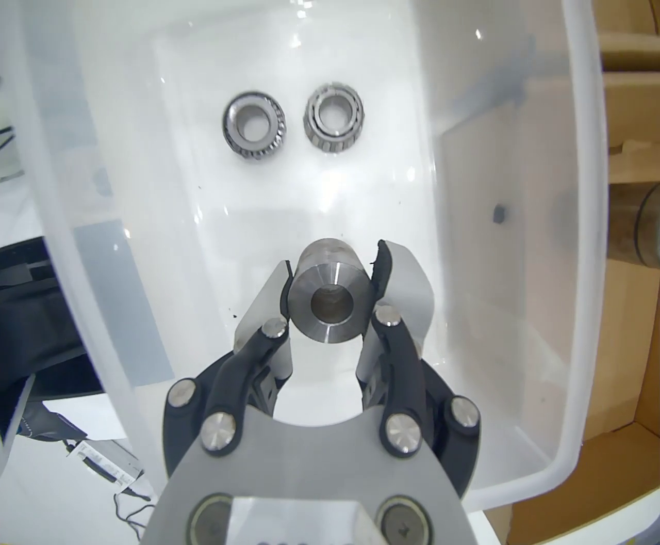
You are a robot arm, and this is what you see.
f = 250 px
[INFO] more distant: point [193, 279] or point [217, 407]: Point [193, 279].
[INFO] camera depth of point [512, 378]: 5.3 inches.
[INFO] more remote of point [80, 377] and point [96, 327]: Point [80, 377].
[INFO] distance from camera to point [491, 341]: 5.8 inches.
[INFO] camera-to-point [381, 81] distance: 6.1 inches.
